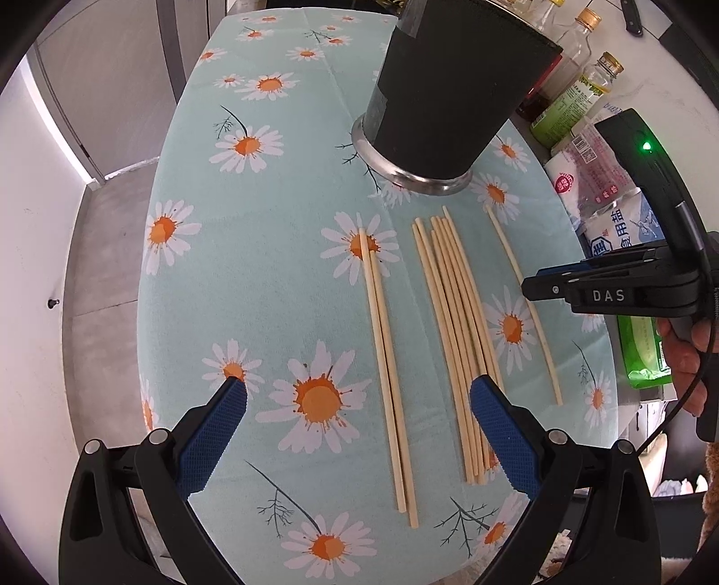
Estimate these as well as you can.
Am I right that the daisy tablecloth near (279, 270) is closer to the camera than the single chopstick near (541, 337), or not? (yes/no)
Yes
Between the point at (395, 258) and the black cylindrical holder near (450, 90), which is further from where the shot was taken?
The point at (395, 258) sits farther back.
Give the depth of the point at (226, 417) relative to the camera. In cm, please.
I'd say 8.7 centimetres.
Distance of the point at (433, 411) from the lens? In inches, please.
The camera is 6.6 inches from the point at (433, 411).
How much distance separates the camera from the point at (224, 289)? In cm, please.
I'd estimate 15.9 centimetres.
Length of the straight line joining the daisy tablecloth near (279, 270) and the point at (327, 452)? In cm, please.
approx 11.6 centimetres
